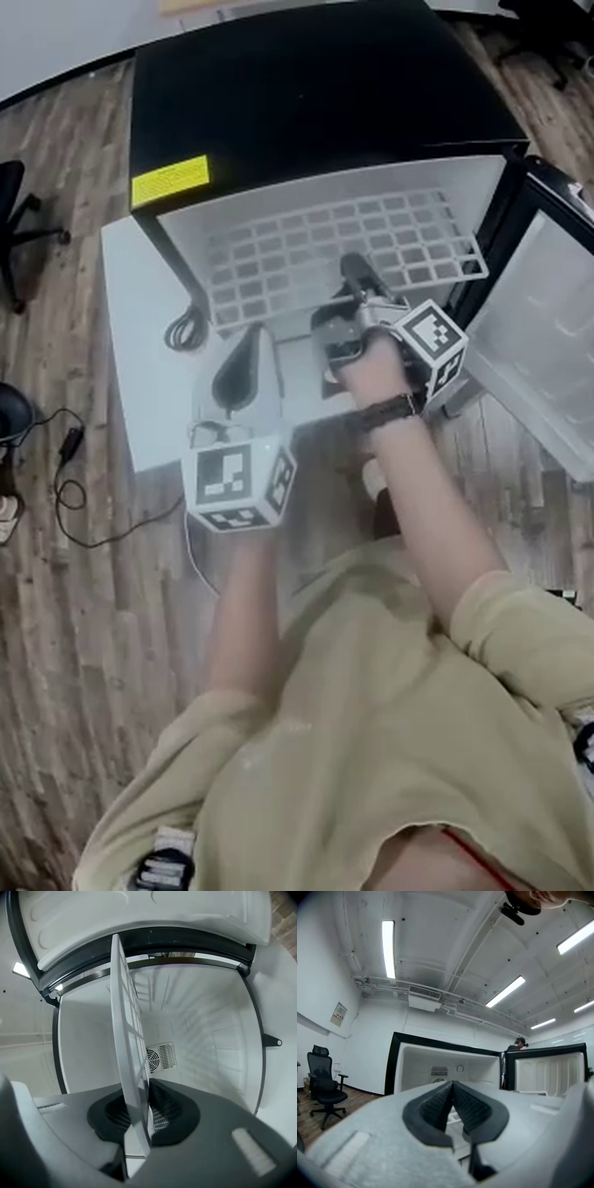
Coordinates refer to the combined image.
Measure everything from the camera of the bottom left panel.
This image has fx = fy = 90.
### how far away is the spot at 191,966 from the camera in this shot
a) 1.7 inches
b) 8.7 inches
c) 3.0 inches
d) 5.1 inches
d) 5.1 inches

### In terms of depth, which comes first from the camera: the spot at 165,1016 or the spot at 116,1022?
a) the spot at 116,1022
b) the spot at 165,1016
a) the spot at 116,1022

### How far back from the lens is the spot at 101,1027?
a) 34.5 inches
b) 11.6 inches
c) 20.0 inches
b) 11.6 inches

